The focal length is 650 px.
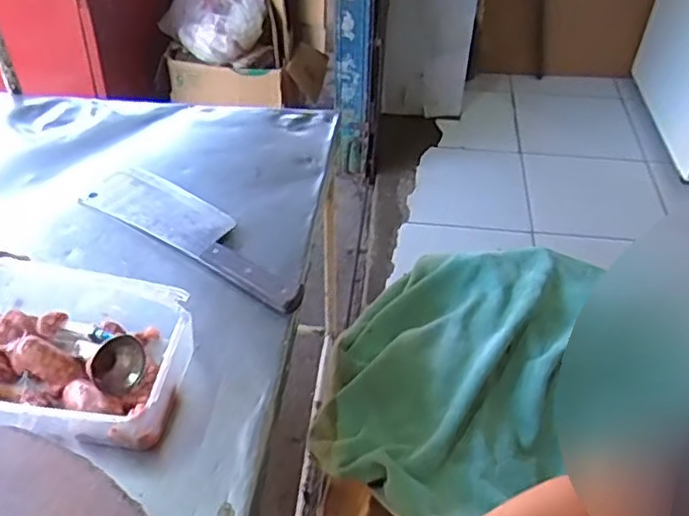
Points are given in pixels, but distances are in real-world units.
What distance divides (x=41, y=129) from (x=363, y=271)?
959 mm

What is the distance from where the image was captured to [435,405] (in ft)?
2.463

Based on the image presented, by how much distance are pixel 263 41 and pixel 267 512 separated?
1.207m

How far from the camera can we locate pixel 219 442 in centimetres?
60.2

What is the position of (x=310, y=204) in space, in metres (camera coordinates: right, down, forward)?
(-0.044, -0.070, 0.849)

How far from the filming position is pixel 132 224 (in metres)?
0.803

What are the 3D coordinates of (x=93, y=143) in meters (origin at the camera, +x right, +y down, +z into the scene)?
(-0.369, -0.169, 0.949)

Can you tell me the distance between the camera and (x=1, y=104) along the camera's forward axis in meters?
1.051

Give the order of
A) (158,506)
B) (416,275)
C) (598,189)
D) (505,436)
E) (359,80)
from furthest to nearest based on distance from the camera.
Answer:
(598,189)
(359,80)
(416,275)
(505,436)
(158,506)

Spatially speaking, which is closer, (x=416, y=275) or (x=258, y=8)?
(x=416, y=275)

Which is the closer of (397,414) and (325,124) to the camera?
(397,414)

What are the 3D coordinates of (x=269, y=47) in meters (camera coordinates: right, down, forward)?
(-0.208, -0.589, 1.793)

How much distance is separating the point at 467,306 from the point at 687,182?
52.54 inches

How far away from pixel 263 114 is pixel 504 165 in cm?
115.3

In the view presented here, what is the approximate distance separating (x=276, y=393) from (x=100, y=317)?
0.672 feet

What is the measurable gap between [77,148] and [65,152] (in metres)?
0.017

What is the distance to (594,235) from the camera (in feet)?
6.151

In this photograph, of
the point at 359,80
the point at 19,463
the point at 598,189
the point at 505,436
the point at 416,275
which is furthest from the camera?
the point at 598,189

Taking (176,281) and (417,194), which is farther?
(417,194)

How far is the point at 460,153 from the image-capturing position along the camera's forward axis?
200.4 cm

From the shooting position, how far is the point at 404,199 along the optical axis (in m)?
1.842

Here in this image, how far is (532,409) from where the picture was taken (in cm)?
74.4

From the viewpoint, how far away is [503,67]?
99.79 inches
